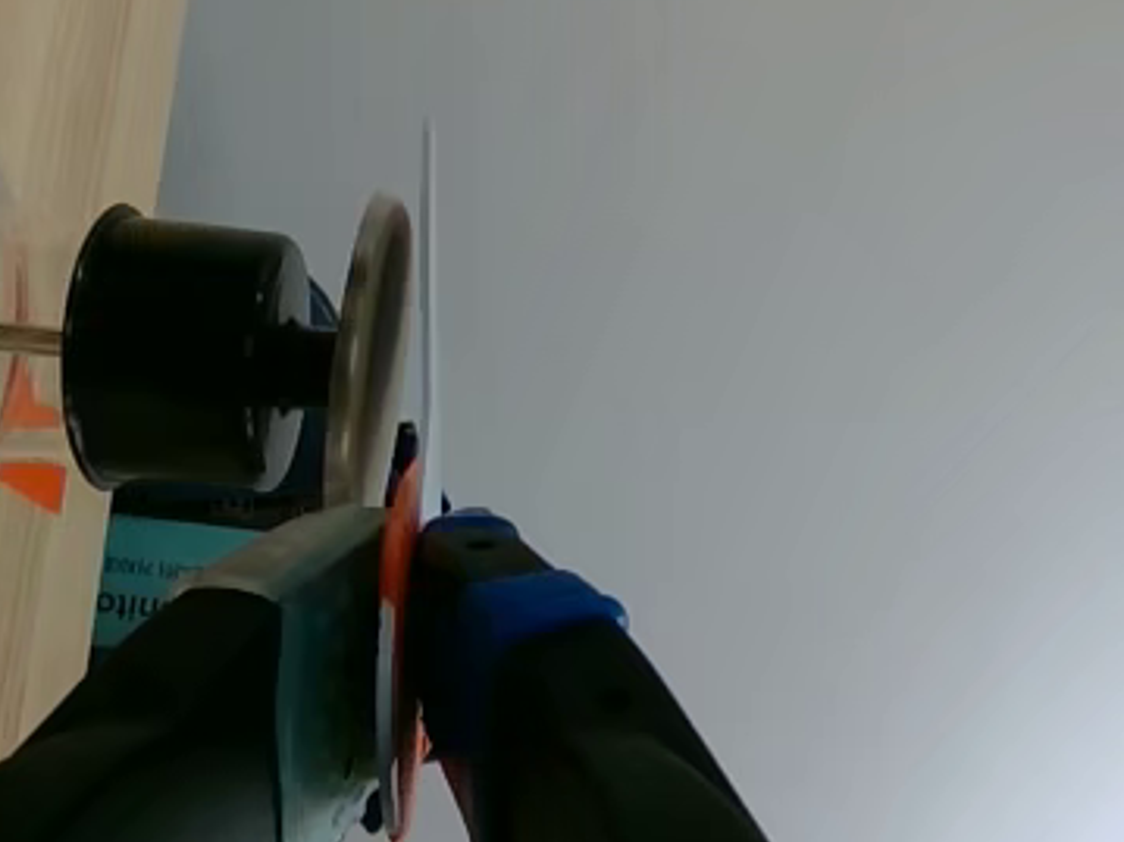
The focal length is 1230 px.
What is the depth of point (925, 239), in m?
0.951
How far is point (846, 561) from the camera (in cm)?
111.4
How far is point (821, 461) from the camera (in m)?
1.060
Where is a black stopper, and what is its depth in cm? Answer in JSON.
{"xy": [195, 358], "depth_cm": 16.0}
